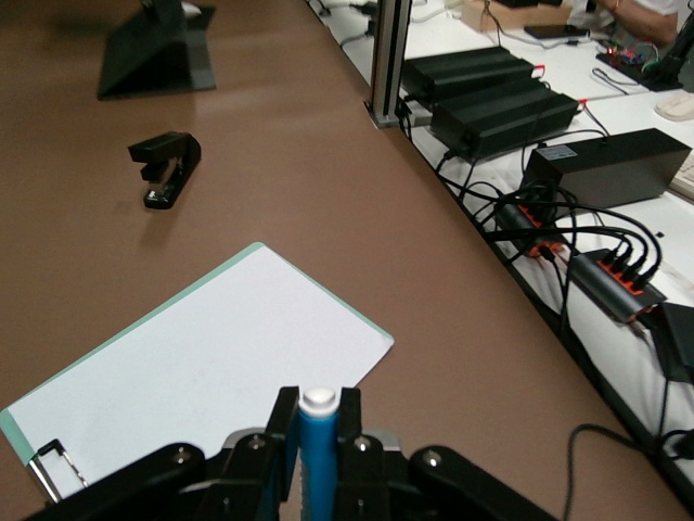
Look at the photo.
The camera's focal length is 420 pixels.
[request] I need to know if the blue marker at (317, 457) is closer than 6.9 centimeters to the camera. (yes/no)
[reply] No.
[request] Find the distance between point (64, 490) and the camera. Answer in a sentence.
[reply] The depth is 33.1 centimeters.
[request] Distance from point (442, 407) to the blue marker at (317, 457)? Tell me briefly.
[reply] Estimated: 27.9 centimeters.
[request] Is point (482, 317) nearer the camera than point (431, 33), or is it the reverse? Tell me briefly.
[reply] Should be point (482, 317).
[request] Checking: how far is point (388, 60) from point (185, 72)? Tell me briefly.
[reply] Roughly 43.4 centimeters in a straight line.
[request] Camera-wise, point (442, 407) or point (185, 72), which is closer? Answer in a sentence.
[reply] Point (442, 407) is closest.
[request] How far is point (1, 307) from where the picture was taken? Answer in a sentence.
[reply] I'd estimate 45.1 centimeters.
